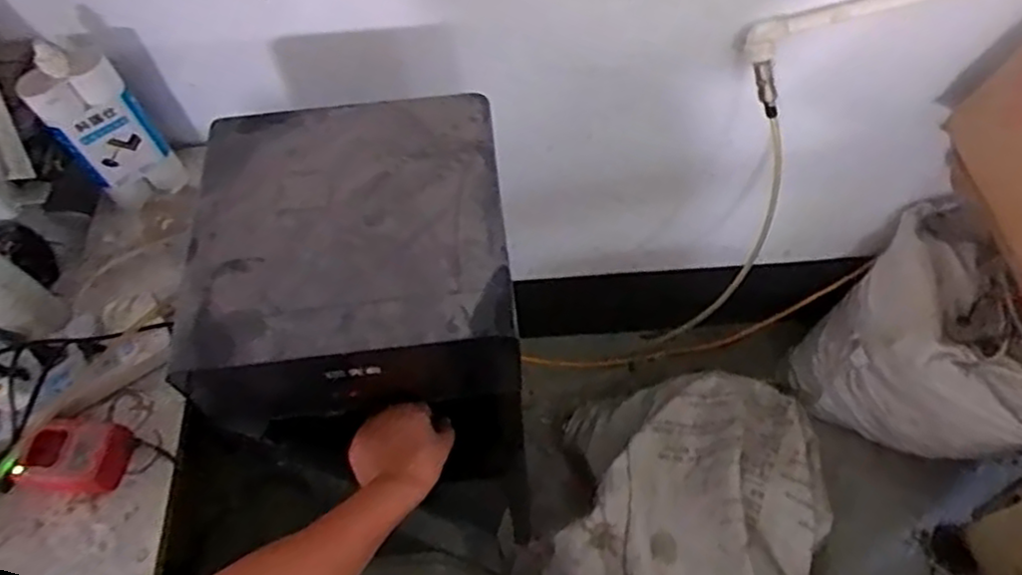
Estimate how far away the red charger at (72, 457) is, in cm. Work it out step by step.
Opposite edges: (17, 460), (129, 460)
True size ≈ 12.0 cm
Size in the image = 129 - 17 = 112 px
Focal length ≈ 710 px
Distance from the camera = focal length * true size / size in the image = 710 * 12.0 / 112 = 76.1 cm
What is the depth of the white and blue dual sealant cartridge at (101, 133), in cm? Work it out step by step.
Opposite edges: (34, 40), (175, 192)
True size ≈ 25.8 cm
Size in the image = sqrt((175 - 34)^2 + (192 - 40)^2) = 207 px
Distance from the camera = focal length * true size / size in the image = 710 * 25.8 / 207 = 88.5 cm
